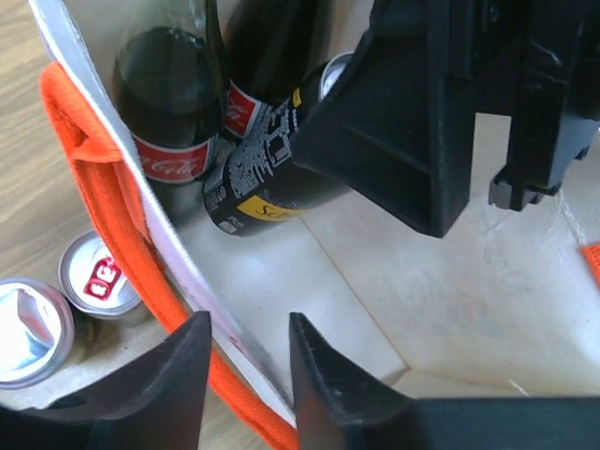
Relative to where the hand is now, is the silver beverage can at (18, 332) left or right?
Answer: Left
Tell me the sideways offset of the orange strap at (103, 175) relative to the end effector. [inches] Round it.
Answer: Left by 2 inches
How far away is the cola bottle at (170, 77) from the hand's fingertips? [inches] Round it.
Answer: 5 inches
Project the fingertip-to-dark can at (258, 190) vector onto the approach axis: how long is it? [inches] Round it.
Answer: 4 inches
For this frame, decide whether the end effector is aligned with the dark can at (258, 190) to within 0.6 inches. (Y/N)
Answer: N
